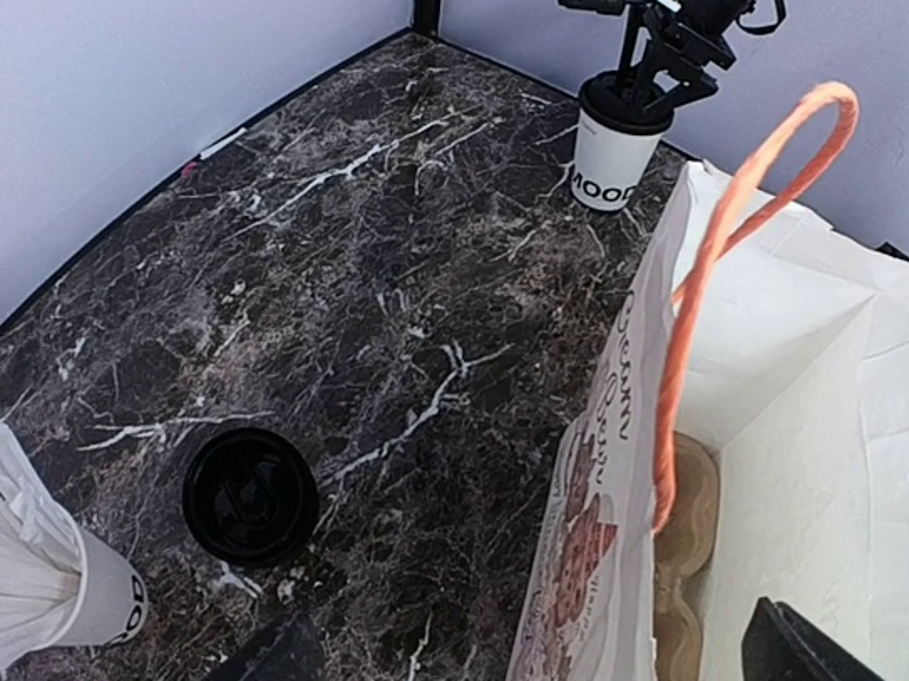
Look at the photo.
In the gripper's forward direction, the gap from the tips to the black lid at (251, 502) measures 20.4 cm.
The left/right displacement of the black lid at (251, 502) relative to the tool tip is 18.1 cm left.
